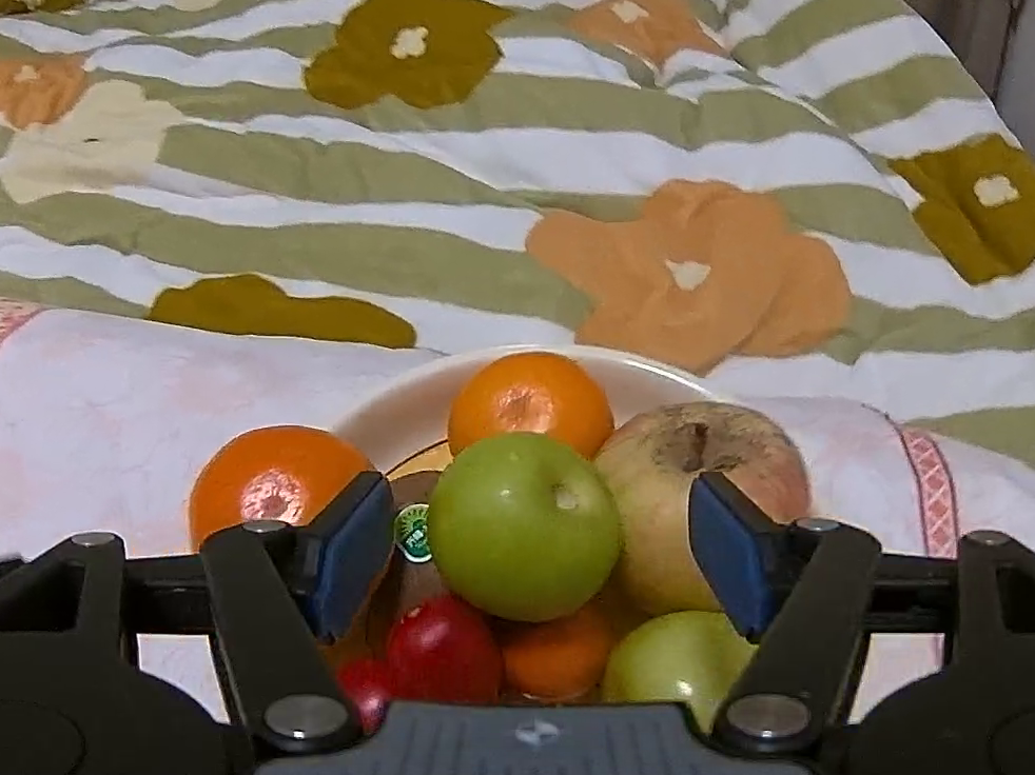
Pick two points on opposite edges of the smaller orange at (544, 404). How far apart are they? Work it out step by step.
True size ≈ 5.6 cm
Edges: (453, 403), (611, 405)
Size in pixels = √((611 − 453)² + (405 − 403)²) = 158 px
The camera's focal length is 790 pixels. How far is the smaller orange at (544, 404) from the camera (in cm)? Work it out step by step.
Depth = focal length × true size ÷ size in pixels = 790 × 5.6 ÷ 158 = 28.0 cm
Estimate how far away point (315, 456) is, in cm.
21.9
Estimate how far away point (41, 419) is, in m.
0.317
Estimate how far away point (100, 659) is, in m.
0.059
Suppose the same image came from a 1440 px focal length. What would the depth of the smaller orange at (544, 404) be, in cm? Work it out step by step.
Depth = focal length × true size ÷ size in pixels = 1440 × 5.6 ÷ 158 = 51.0 cm
